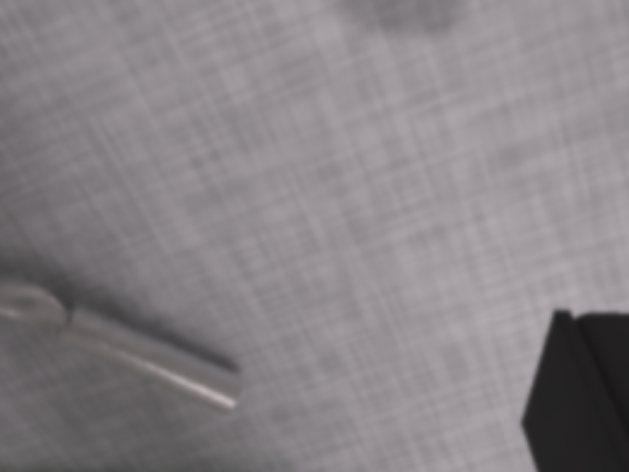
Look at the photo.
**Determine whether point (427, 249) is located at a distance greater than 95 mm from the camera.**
yes

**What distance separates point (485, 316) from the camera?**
184 mm

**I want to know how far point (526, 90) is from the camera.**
158 mm

